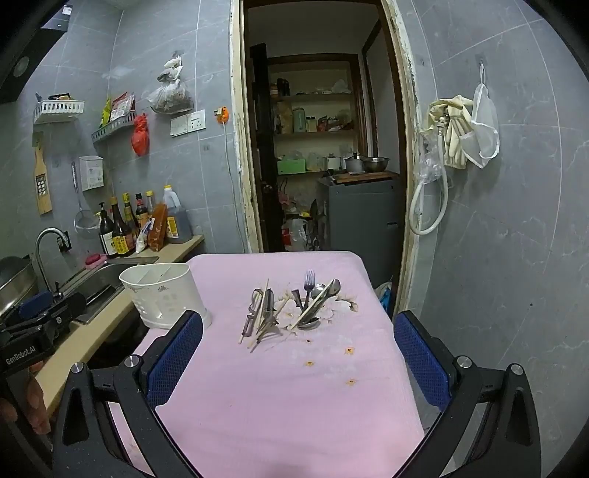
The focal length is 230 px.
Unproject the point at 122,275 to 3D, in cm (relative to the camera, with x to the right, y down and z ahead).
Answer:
(-37.6, 5.9, 38.1)

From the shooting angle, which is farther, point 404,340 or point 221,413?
point 221,413

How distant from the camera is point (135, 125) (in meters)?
0.712

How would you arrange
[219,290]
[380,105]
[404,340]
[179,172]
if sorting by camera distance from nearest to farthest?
[404,340] → [219,290] → [179,172] → [380,105]

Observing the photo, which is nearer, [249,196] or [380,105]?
[249,196]

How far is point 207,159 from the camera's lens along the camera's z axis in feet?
2.744

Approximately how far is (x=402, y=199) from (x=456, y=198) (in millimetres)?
284

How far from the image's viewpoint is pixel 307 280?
0.556 meters

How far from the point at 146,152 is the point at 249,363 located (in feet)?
3.322

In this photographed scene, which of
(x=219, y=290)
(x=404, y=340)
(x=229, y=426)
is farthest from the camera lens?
(x=219, y=290)

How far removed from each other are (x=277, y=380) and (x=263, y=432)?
0.090m

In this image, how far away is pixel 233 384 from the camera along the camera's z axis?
283mm

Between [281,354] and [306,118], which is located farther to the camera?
[306,118]

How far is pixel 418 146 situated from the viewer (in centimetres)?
77.0

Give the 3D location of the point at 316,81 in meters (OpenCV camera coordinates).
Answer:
(0.197, -1.641, 1.787)

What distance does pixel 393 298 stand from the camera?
45.79 inches

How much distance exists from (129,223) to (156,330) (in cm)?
70.5

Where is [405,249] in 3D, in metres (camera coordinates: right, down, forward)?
(0.517, 0.008, 0.984)

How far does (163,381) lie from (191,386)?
29.1cm

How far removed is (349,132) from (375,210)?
1125 millimetres

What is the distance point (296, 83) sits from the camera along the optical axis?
1801 mm

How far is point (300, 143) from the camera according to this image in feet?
6.705

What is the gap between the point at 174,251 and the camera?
0.798 metres
